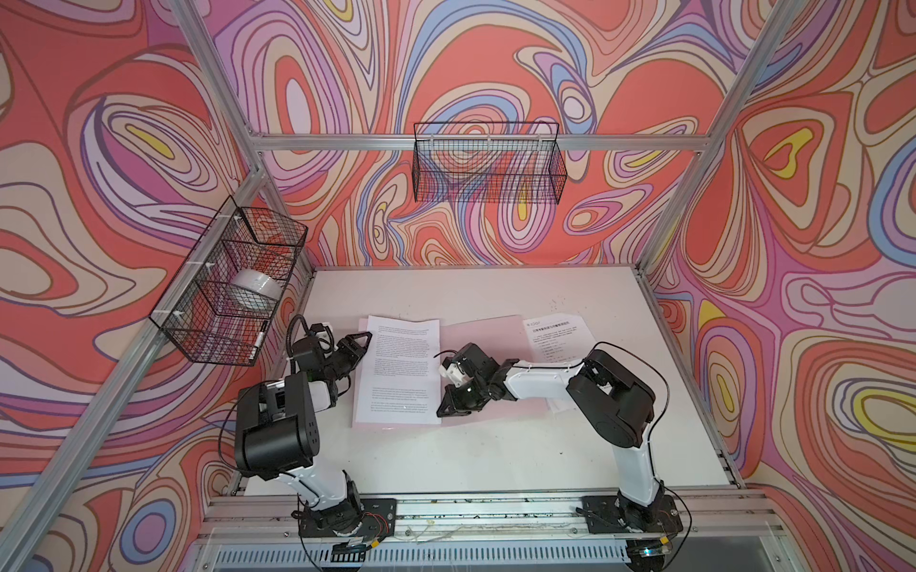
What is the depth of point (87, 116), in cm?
52.7
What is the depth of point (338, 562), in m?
0.72
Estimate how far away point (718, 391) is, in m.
0.91
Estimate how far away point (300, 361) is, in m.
0.73
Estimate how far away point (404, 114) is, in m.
0.90
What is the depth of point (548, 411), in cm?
90.2
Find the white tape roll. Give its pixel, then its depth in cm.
(249, 286), 72.0 cm
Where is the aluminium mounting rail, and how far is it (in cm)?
(743, 515), 76.7 cm
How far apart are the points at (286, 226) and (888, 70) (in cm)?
116.5
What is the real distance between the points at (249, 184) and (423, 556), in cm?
96.8
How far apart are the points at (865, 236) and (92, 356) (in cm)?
125.0
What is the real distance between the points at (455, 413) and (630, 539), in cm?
44.3
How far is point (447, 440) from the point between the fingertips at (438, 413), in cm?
6.7
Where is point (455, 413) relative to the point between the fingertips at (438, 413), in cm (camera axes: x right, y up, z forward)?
4.4, 3.0, -8.8
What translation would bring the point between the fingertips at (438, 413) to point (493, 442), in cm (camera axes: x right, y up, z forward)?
13.6, -5.9, -3.5
